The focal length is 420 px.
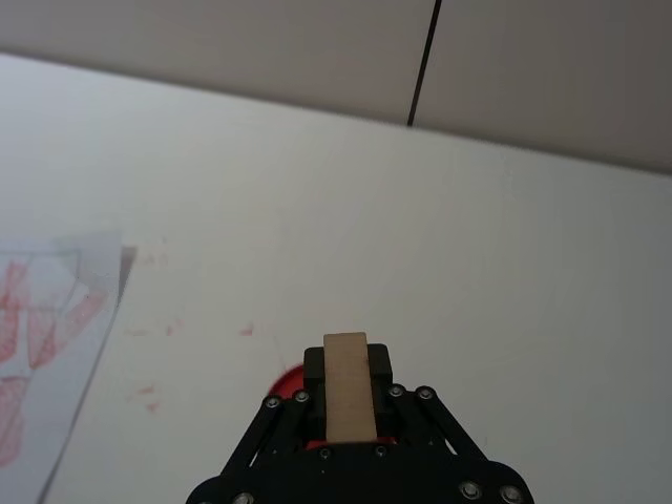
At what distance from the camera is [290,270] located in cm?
26.1

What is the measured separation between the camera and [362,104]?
13.77 inches

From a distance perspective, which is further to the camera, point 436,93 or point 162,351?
point 436,93

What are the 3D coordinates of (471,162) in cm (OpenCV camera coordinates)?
(11.0, -7.2, 33.0)

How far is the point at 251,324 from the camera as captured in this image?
0.770 feet

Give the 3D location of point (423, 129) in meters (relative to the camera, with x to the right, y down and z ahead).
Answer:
(0.076, -0.105, 0.354)

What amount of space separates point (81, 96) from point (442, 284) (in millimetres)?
334

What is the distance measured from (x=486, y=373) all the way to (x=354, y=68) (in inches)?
9.62

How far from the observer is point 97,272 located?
24.8 centimetres

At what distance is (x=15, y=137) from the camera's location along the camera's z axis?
31.2cm

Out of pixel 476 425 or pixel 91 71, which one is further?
pixel 91 71

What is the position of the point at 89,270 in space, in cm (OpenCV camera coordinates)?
(-14.8, 1.1, 24.8)

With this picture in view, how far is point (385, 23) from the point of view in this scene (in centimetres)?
29.5

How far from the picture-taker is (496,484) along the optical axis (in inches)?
3.82

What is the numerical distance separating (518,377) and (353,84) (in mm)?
249

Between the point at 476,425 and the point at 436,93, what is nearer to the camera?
the point at 476,425

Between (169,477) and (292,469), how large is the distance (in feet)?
0.364

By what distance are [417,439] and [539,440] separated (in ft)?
0.383

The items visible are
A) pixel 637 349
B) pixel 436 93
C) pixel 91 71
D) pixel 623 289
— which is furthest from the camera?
pixel 91 71

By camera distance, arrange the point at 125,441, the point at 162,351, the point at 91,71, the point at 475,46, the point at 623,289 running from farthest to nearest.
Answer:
the point at 91,71 > the point at 475,46 > the point at 623,289 > the point at 162,351 > the point at 125,441

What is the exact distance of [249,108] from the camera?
0.352 m

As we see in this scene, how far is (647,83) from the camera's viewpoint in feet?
0.946

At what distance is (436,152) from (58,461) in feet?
1.013
